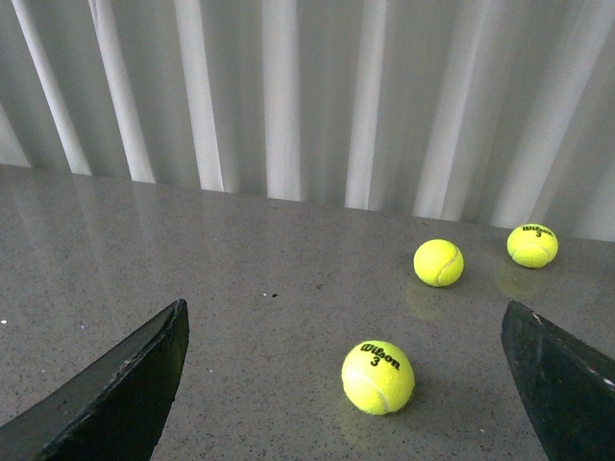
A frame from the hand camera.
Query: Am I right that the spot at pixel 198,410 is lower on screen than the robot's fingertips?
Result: yes
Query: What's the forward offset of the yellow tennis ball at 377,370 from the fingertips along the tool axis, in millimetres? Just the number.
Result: 162
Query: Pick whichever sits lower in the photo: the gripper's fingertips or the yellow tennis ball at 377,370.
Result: the yellow tennis ball at 377,370
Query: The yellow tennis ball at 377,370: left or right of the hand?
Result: right
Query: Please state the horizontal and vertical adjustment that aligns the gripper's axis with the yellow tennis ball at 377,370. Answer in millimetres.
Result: right 55 / down 209
